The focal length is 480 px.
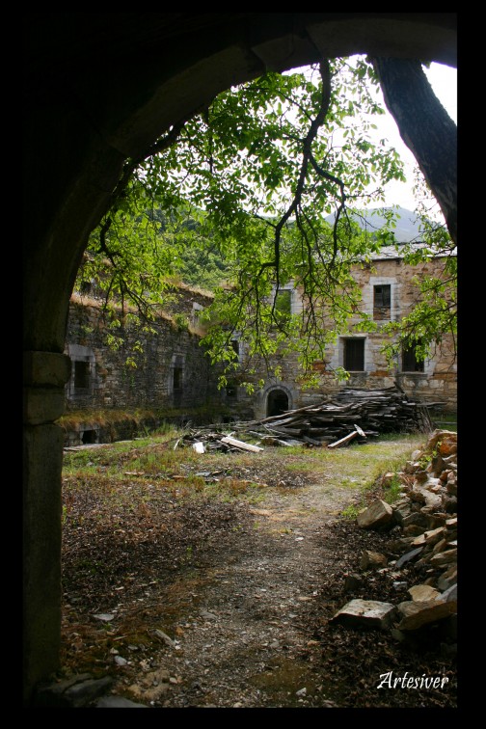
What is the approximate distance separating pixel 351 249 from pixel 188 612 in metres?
4.06

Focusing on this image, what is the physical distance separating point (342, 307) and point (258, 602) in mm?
3412

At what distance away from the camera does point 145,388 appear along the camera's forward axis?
15.0 m

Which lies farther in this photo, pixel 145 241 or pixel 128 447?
pixel 128 447

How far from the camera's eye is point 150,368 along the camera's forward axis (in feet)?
50.4

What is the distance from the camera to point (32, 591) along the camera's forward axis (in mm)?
2325

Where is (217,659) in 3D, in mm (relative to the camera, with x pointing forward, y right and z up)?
(2931, -155, -1783)

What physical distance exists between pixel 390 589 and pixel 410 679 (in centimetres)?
117

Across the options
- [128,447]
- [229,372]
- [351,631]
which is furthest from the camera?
[229,372]

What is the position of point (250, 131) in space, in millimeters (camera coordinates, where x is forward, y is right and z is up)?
(4907, 73, 2354)

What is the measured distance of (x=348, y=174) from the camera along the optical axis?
18.2 ft

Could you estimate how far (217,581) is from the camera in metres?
4.14

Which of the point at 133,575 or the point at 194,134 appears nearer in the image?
the point at 133,575

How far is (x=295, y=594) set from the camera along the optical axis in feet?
12.8

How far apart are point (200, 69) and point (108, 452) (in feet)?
30.9

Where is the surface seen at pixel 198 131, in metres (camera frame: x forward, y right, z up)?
(5.08, -0.47, 2.44)

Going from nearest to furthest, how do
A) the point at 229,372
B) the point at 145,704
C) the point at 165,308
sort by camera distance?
the point at 145,704 < the point at 165,308 < the point at 229,372

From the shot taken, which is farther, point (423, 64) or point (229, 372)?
point (229, 372)

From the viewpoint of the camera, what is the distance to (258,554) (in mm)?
4845

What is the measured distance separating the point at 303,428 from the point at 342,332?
805 centimetres

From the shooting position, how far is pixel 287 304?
20.3 metres

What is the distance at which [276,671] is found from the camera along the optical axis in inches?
110

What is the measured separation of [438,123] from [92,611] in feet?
13.8
